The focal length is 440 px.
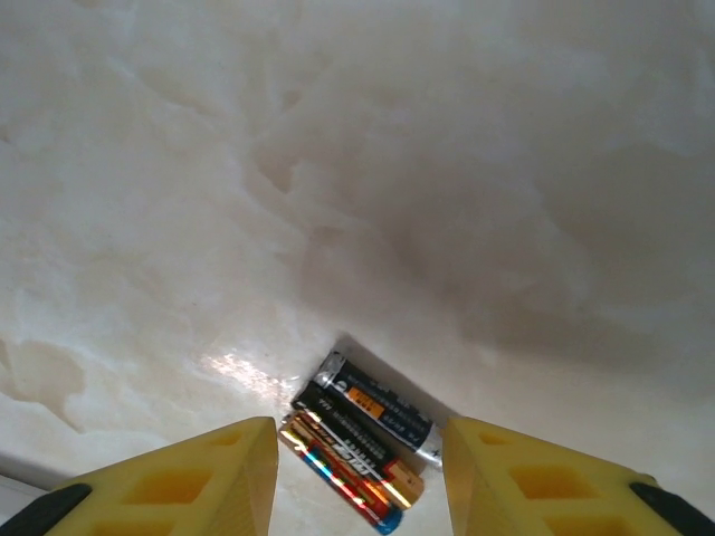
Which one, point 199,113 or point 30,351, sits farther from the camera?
point 30,351

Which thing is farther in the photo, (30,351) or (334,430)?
(30,351)

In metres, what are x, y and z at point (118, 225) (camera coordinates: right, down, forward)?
(-0.069, -0.014, 0.127)

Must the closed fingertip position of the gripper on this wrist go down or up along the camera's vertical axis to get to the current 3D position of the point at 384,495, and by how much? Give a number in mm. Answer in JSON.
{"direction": "down", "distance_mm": 26}

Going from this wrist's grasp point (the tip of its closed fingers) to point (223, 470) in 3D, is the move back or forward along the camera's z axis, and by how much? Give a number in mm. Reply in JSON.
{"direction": "back", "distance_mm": 25}

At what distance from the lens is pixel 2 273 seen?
138 millimetres

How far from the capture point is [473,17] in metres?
0.10

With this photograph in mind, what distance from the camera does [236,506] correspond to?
0.216ft

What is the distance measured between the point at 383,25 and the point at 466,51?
20 mm

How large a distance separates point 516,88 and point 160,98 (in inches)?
3.57

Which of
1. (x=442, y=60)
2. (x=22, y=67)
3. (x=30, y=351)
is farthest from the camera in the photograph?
(x=30, y=351)

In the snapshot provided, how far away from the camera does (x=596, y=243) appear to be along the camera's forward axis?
0.10m

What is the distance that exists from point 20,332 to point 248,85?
111 millimetres

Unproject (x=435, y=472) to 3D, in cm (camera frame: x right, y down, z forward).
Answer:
(2.2, 5.7, 12.5)

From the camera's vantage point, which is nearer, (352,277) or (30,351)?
(352,277)

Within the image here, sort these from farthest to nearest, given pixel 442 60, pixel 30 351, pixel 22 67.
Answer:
pixel 30 351
pixel 22 67
pixel 442 60

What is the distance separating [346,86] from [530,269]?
6.3cm

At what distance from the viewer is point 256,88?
11.1cm

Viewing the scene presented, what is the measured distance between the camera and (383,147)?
0.11 m

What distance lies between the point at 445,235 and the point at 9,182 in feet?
0.42

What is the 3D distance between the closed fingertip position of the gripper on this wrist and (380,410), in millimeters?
22

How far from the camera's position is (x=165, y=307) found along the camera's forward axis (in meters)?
0.13

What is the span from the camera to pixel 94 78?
0.389ft

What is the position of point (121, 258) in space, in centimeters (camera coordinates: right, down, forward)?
(-7.0, -0.4, 12.9)

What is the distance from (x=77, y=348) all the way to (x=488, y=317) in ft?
0.42

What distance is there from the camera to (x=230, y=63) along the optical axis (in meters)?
0.11

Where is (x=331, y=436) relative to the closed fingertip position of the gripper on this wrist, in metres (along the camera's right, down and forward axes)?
(-0.008, 0.009, 0.026)
